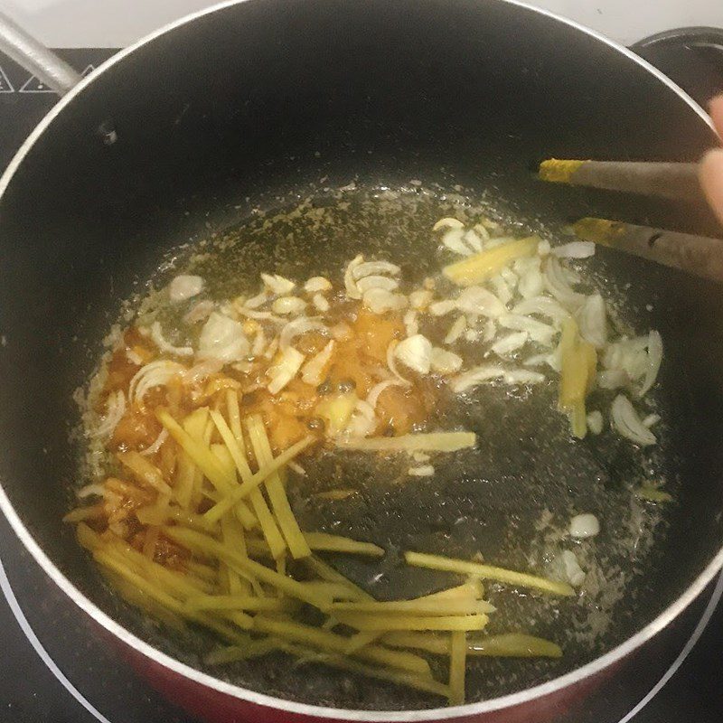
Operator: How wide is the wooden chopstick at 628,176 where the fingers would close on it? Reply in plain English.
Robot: Best guess: 0.4 inches.
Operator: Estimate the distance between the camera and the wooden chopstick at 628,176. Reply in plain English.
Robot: Looks like 14.6 inches.
